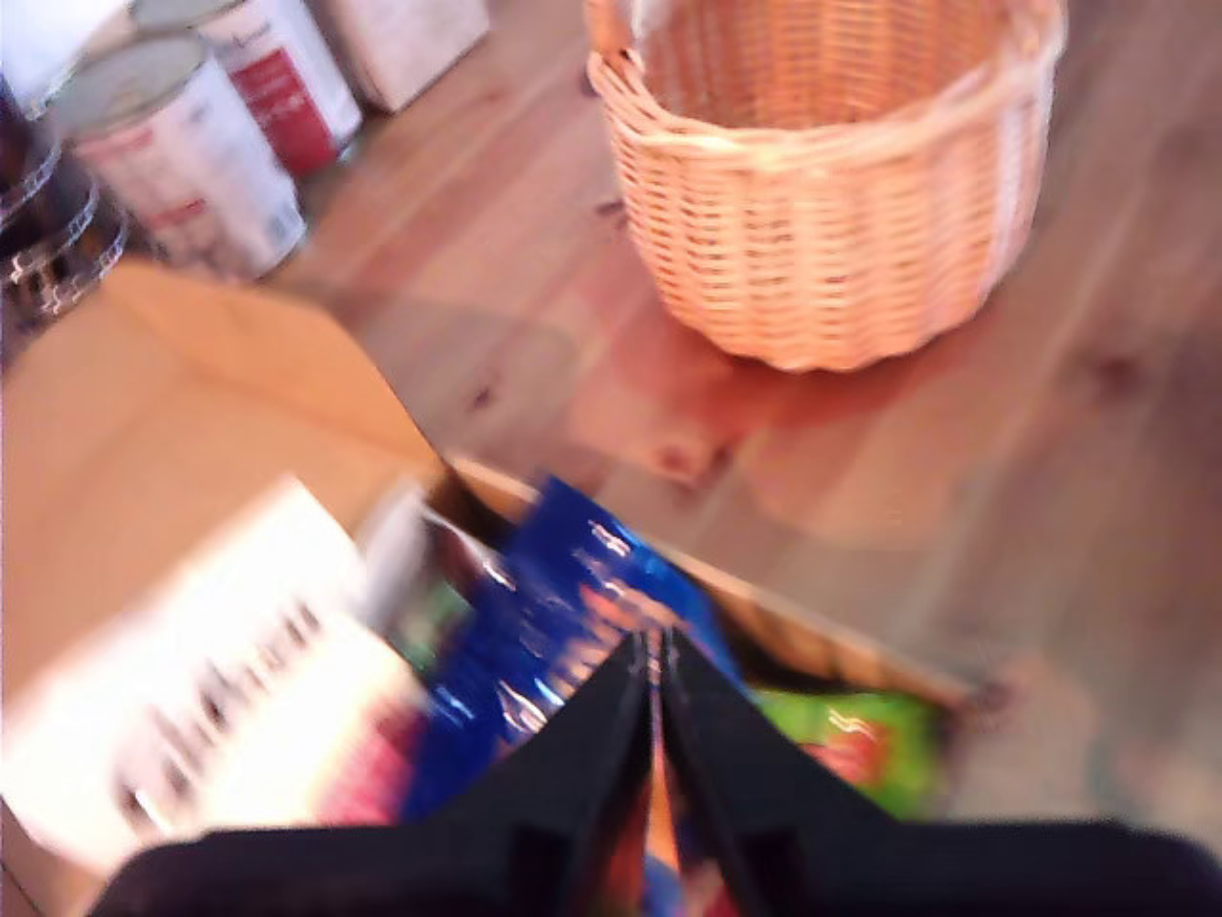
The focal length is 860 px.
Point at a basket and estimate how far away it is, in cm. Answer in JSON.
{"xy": [829, 161], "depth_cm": 29.5}
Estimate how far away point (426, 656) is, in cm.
27.7
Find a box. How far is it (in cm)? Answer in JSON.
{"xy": [180, 392], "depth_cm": 42.3}
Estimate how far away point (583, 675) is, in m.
0.258
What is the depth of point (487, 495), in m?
0.332
